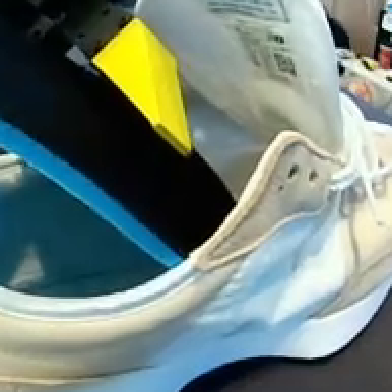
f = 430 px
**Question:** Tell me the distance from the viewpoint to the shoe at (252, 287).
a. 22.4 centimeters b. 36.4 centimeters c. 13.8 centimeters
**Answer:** c

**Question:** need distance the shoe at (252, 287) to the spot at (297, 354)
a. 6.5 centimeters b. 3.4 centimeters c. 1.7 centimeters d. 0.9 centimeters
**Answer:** a

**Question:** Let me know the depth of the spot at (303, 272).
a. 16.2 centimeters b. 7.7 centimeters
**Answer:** a

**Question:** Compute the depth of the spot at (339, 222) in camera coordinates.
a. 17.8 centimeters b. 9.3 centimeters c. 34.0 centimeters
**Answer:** a

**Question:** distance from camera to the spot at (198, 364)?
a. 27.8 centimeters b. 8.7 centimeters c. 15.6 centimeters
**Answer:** c

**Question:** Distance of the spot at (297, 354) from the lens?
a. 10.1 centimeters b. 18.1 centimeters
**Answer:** b

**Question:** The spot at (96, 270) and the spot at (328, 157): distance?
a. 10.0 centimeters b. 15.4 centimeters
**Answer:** a

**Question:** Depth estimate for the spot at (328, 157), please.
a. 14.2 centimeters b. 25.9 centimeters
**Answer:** a

